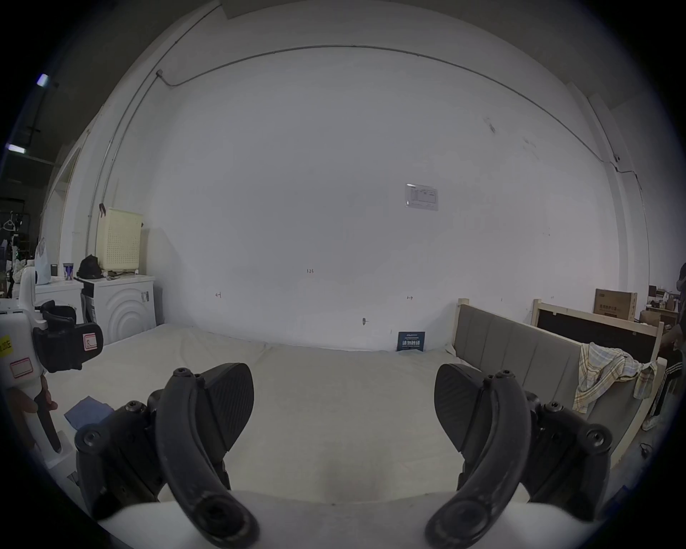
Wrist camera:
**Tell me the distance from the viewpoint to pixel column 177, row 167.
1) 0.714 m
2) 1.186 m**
2) 1.186 m

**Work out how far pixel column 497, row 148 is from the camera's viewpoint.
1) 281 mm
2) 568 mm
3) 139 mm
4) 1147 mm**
4) 1147 mm

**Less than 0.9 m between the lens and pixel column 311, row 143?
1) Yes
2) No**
2) No

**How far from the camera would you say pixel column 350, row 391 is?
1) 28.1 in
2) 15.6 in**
1) 28.1 in

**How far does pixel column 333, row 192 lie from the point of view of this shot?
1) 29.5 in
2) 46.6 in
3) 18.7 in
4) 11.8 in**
2) 46.6 in

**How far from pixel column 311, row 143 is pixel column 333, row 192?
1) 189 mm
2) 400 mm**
2) 400 mm

